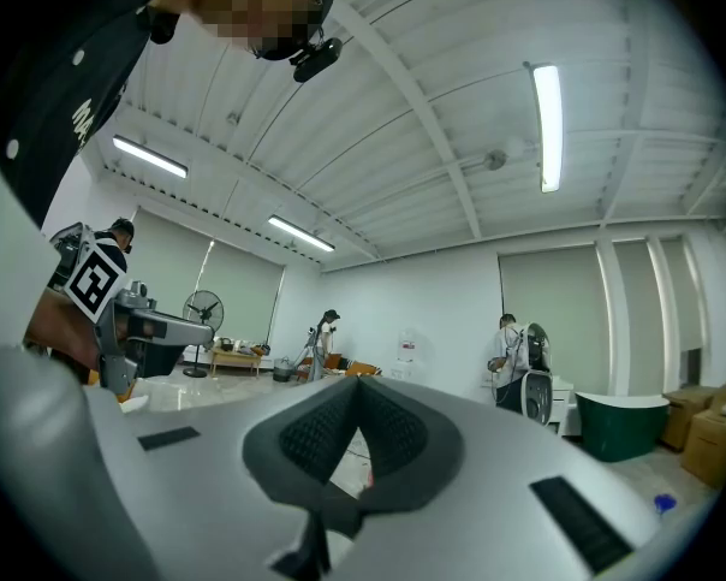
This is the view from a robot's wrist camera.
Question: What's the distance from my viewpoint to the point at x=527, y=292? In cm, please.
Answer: 193.1 centimeters

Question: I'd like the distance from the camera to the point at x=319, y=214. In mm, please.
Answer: 2500 millimeters

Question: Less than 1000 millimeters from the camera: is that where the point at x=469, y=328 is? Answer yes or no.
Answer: No

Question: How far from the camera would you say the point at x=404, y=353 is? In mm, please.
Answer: 2496 millimeters

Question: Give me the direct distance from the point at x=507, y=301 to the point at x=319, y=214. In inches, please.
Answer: 115.2 inches

